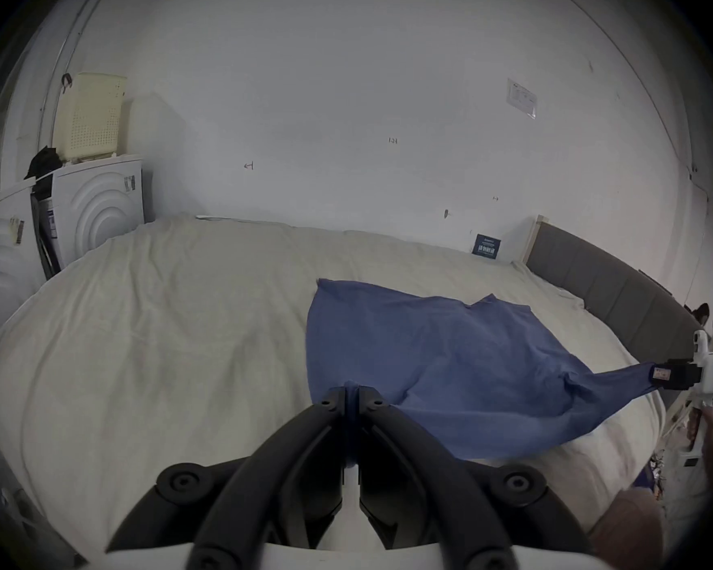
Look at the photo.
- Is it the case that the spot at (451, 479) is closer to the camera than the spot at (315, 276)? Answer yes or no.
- Yes
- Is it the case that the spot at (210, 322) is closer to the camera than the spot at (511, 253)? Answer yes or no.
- Yes
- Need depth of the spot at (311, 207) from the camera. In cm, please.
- 103.5 cm
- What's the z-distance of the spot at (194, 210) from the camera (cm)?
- 98.0 cm
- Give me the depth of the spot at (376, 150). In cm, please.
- 92.8 cm
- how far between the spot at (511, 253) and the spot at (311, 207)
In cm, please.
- 117.4 cm
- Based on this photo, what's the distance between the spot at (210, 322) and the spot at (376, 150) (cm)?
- 95.7 cm
